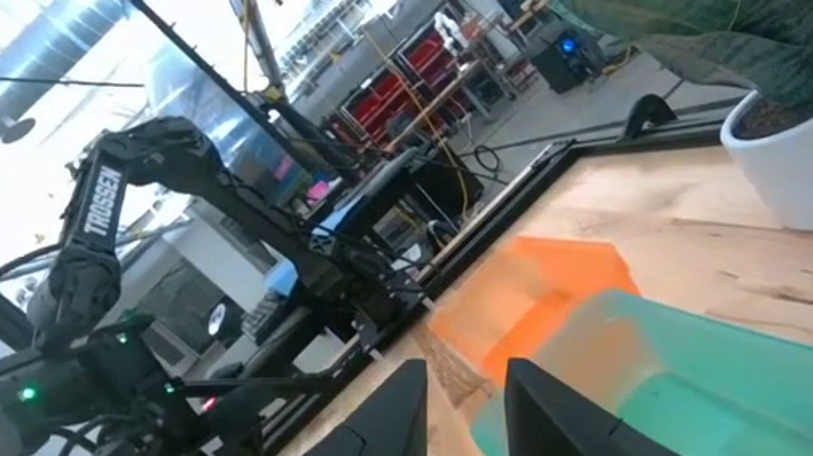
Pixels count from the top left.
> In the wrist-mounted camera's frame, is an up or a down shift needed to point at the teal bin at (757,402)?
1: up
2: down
2
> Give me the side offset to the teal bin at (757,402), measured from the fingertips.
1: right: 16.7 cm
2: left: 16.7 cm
1
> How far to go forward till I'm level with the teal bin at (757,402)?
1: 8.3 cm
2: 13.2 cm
2
